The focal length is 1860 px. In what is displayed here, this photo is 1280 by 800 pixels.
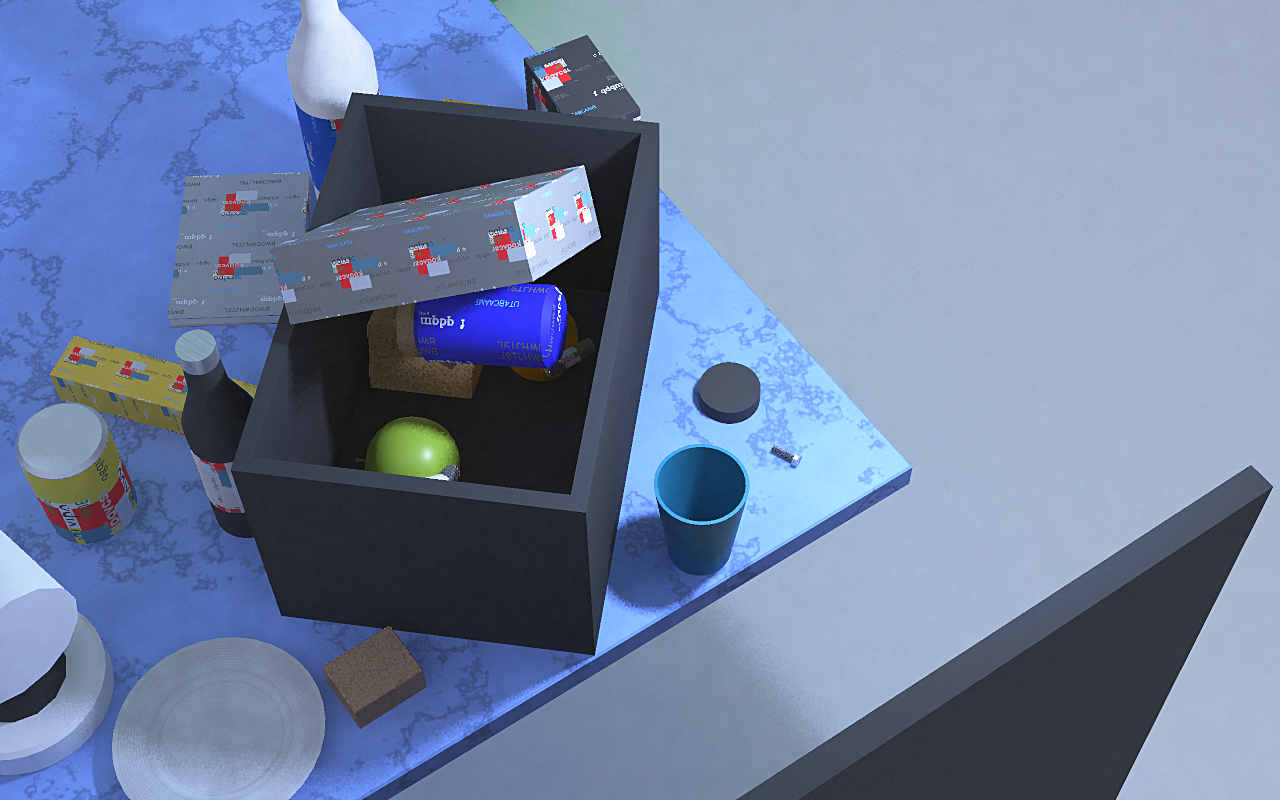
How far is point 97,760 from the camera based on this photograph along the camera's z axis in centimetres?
145.5

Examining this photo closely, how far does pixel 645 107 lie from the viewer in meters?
2.944

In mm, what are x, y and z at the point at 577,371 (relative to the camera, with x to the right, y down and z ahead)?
(-56, -25, 1661)

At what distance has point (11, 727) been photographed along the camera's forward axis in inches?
56.43

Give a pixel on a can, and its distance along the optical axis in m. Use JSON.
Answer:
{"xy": [76, 473], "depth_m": 1.481}

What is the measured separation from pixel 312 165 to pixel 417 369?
0.237 meters

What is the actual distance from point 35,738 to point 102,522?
7.74 inches

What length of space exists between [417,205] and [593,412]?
225 mm

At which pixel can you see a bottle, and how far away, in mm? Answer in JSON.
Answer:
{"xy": [214, 426], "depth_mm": 1444}

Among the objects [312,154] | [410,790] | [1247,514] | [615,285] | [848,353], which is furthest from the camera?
[848,353]

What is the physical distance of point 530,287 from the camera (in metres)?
1.452

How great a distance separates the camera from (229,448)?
146.1 centimetres

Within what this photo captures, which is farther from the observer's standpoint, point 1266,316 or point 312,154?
point 1266,316

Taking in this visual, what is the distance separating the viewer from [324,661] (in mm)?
1502

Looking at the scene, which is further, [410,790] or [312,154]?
[410,790]

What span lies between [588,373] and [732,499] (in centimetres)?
21.1

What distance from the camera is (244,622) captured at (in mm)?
1523

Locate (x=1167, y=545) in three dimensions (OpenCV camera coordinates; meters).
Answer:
(0.329, 0.091, 1.163)

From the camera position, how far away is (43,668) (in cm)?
138.0
